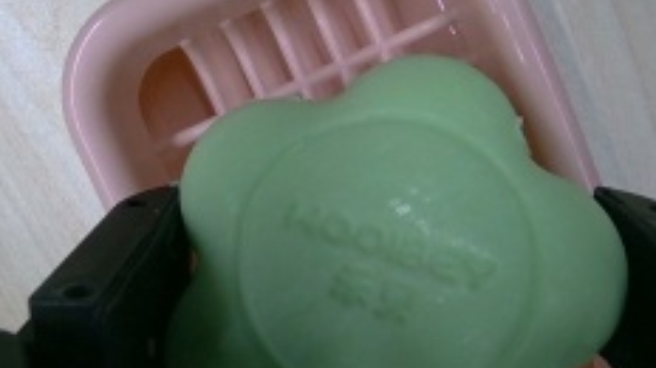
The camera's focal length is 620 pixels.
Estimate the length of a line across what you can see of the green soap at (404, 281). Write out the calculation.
Actual span ≈ 5.2 cm
Edge pixels: (181, 198), (594, 352)
Apparent span = √((594 − 181)² + (352 − 198)²) = 441 px
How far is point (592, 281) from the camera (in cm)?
6.8
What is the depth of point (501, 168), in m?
0.068
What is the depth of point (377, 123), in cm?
7.0
